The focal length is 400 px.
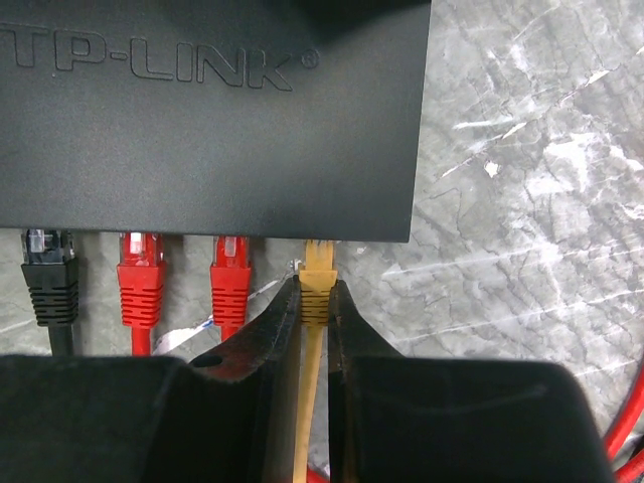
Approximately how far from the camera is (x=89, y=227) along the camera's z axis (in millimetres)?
118

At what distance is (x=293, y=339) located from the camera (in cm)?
8.7

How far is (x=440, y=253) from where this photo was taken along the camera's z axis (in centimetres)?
15.9

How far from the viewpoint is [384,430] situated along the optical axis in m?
0.030

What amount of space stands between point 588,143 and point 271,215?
0.133 metres

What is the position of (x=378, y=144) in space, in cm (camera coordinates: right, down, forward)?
(1.6, -3.0, 12.6)

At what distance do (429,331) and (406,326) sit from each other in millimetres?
11

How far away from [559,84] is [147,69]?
15.0 centimetres

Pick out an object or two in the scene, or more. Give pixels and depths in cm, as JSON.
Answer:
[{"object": "black plug", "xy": [47, 273], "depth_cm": 12.6}, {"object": "yellow plug", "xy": [318, 264], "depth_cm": 13.6}, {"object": "switch", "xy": [211, 130], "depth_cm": 11.7}]

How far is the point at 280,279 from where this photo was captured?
0.495 ft

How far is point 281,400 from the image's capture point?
0.219 ft

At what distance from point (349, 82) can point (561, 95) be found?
0.093m

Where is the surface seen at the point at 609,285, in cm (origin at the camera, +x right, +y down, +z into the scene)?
(12.4, 2.0, 17.4)

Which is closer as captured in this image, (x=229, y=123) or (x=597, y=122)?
(x=229, y=123)

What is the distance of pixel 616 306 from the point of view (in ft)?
0.578

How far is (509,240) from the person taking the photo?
16.3cm

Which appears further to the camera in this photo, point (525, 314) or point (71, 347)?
point (525, 314)

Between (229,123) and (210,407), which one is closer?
(210,407)
